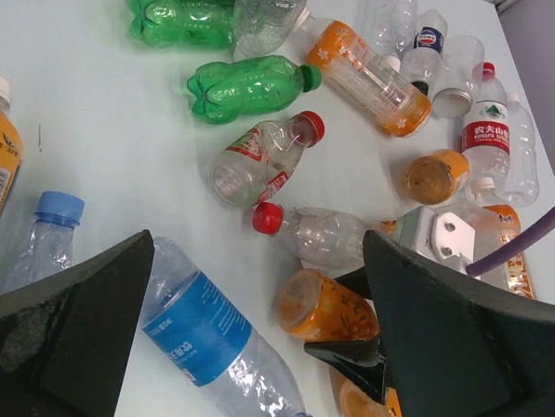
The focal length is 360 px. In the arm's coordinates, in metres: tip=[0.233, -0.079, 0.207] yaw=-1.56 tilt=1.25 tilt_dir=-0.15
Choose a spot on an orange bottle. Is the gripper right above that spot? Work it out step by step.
Orange bottle: pixel (318, 309)
Spot straight below the gripper: (173, 279)
Error right in the picture ≈ 0.131 m
Error up in the picture ≈ -0.022 m
Picture right, in the arm's axes = (cos(yaw), sin(yaw)) = (cos(-1.56), sin(-1.56)) = (0.011, -1.000)
Picture up, in the arm's axes = (-sin(yaw), cos(yaw)) = (1.000, 0.011)
Move = error right × picture right + error up × picture up = 0.131 × (0.011, -1.000) + (-0.022) × (1.000, 0.011) = (-0.021, -0.131) m
Goal = tip + move = (0.233, -0.079) + (-0.021, -0.131) = (0.212, -0.210) m
Length of the move = √((-0.021)² + (-0.131)²) = 0.133 m
Lined up (within 0.02 m)? 0.133 ≥ 0.02, so no
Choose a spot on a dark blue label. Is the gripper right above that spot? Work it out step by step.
Dark blue label: pixel (203, 332)
Spot straight below the gripper: (173, 279)
Error right in the picture ≈ 0.023 m
Error up in the picture ≈ -0.040 m
Picture right, in the arm's axes = (cos(yaw), sin(yaw)) = (cos(-1.56), sin(-1.56)) = (0.011, -1.000)
Picture up, in the arm's axes = (-sin(yaw), cos(yaw)) = (1.000, 0.011)
Move = error right × picture right + error up × picture up = 0.023 × (0.011, -1.000) + (-0.040) × (1.000, 0.011) = (-0.040, -0.023) m
Goal = tip + move = (0.233, -0.079) + (-0.040, -0.023) = (0.193, -0.102) m
Length of the move = √((-0.040)² + (-0.023)²) = 0.046 m
Lined up (within 0.02 m)? 0.046 ≥ 0.02, so no
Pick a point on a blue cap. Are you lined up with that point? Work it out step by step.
Blue cap: pixel (56, 203)
Spot straight below the gripper: (173, 279)
Error right in the picture ≈ -0.090 m
Error up in the picture ≈ 0.054 m
Picture right, in the arm's axes = (cos(yaw), sin(yaw)) = (cos(-1.56), sin(-1.56)) = (0.011, -1.000)
Picture up, in the arm's axes = (-sin(yaw), cos(yaw)) = (1.000, 0.011)
Move = error right × picture right + error up × picture up = -0.090 × (0.011, -1.000) + 0.054 × (1.000, 0.011) = (0.053, 0.091) m
Goal = tip + move = (0.233, -0.079) + (0.053, 0.091) = (0.286, 0.012) m
Length of the move = √(0.053² + 0.091²) = 0.105 m
Lined up (within 0.02 m)? 0.105 ≥ 0.02, so no
